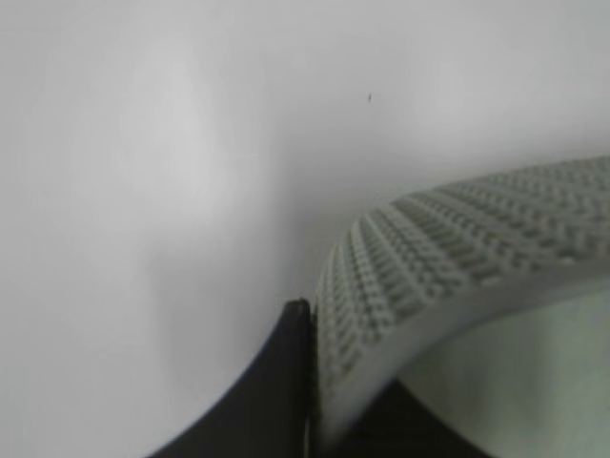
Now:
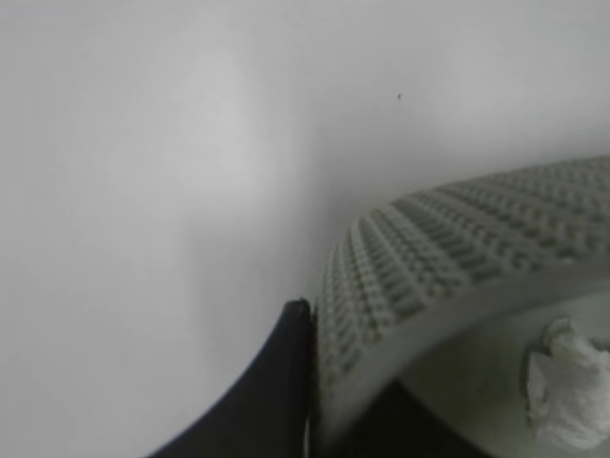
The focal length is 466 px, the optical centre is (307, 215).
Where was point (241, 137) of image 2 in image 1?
[198, 147]
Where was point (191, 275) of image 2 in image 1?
[139, 296]
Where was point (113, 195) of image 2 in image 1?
[52, 207]
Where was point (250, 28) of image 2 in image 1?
[209, 28]
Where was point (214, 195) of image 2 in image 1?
[167, 208]
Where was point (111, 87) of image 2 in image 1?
[52, 87]
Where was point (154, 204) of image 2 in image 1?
[99, 218]
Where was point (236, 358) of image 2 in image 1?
[189, 387]
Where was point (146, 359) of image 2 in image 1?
[87, 388]
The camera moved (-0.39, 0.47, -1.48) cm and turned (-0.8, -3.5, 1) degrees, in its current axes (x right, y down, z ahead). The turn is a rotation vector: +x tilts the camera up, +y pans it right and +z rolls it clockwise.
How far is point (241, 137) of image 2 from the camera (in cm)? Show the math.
In image 1: (198, 147)
Lens distortion: small
Corrected for the turn = (198, 147) rotated by (0.8, 3.5, -1) degrees = (226, 143)
Disparity in x = 226 - 241 = -15 px
Pixels from centre = 226 - 307 = -81 px
Depth = (focal length * move right - pixels from centre * move ahead) / disparity = (466 * (-0.39) - (-81) * (-1.48)) / (-15) = (-181.74 - 119.88) / (-15) = -301.62 / (-15) = 20.1 cm
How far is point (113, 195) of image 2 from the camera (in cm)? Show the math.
In image 1: (52, 207)
Lens distortion: small
Corrected for the turn = (52, 207) rotated by (0.8, 3.5, -1) degrees = (88, 205)
Disparity in x = 88 - 113 = -25 px
Pixels from centre = 88 - 307 = -219 px
Depth = (focal length * move right - pixels from centre * move ahead) / disparity = (466 * (-0.39) - (-219) * (-1.48)) / (-25) = (-181.74 - 324.12) / (-25) = -505.86 / (-25) = 20.2 cm
